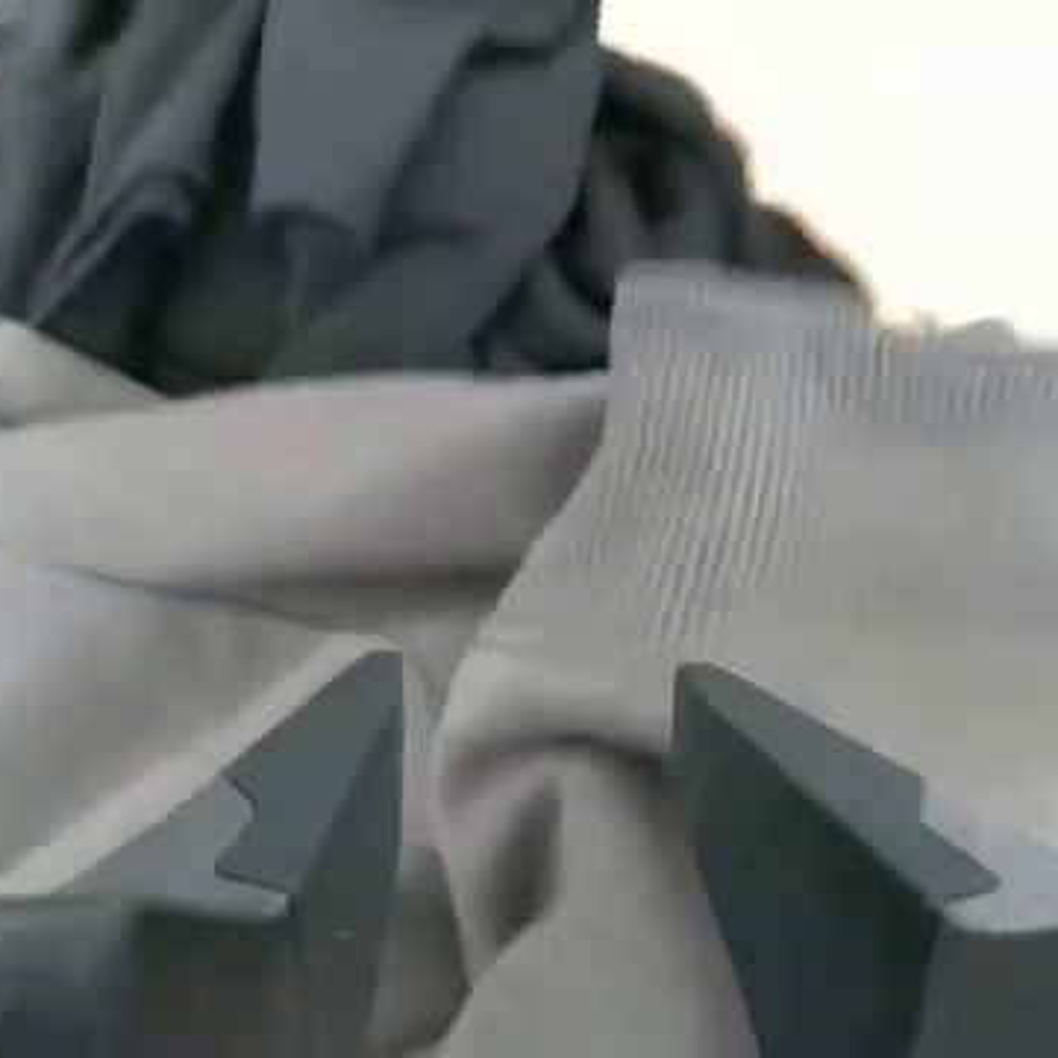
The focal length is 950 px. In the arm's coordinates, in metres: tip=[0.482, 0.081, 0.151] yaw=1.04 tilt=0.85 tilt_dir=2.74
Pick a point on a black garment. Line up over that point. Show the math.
Black garment: at (336, 207)
Where the gripper would land: (562, 771)
Offset right in the image ≈ -0.042 m
Offset up in the image ≈ 0.124 m
Image right, in the arm's axes = (cos(yaw), sin(yaw)) = (cos(1.04), sin(1.04)) = (0.506, 0.862)
Image up, in the arm's axes = (-sin(yaw), cos(yaw)) = (-0.862, 0.506)
Move = offset right · image right + offset up · image up = -0.042 · (0.506, 0.862) + 0.124 · (-0.862, 0.506) = (-0.128, 0.027) m
New position = tip + move = (0.482, 0.081) + (-0.128, 0.027) = (0.354, 0.108) m
Distance to move = √((-0.128)² + 0.027²) = 0.131 m
Already lined up (within 0.02 m)? 0.131 ≥ 0.02, so no
